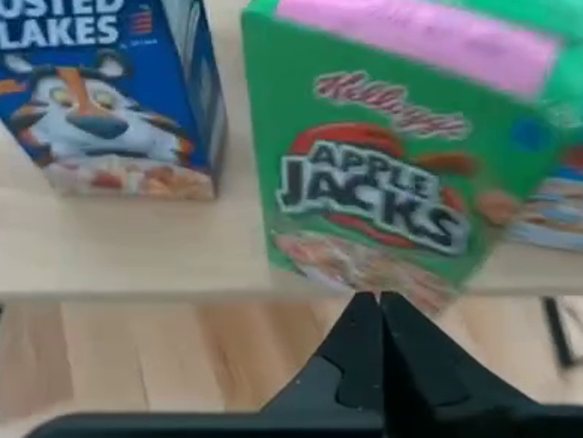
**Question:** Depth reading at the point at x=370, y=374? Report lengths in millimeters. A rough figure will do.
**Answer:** 67 millimeters

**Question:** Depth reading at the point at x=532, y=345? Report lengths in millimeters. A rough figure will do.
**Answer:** 336 millimeters

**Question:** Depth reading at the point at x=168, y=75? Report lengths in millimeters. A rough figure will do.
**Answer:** 156 millimeters

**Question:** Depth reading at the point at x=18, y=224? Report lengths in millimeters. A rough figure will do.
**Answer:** 221 millimeters

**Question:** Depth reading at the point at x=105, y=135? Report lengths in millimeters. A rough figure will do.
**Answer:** 183 millimeters

